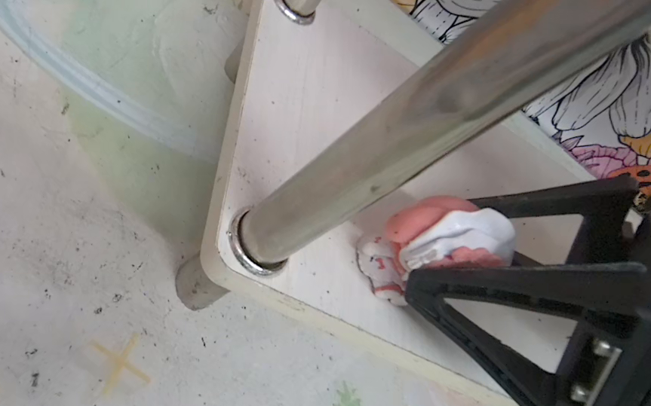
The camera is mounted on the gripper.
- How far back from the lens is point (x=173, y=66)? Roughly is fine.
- 32 centimetres from the camera.
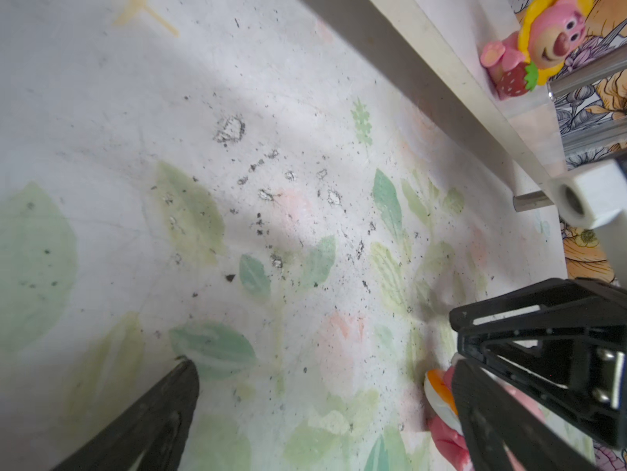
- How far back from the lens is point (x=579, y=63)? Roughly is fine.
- 51 centimetres from the camera.
